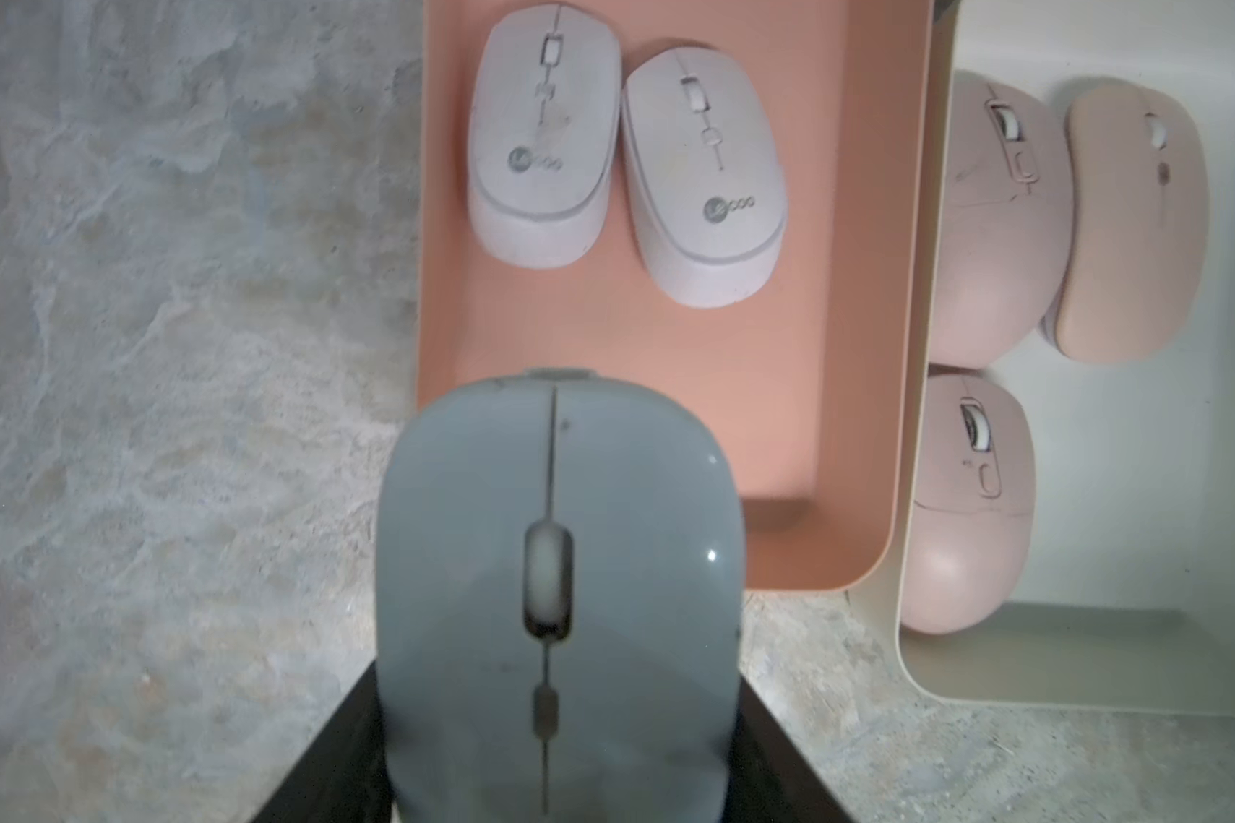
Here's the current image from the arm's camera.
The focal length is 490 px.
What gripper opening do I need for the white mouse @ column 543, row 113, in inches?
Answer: About 2.3 inches
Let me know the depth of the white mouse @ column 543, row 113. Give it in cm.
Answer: About 18.5 centimetres
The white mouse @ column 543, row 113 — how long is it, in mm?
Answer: About 102 millimetres
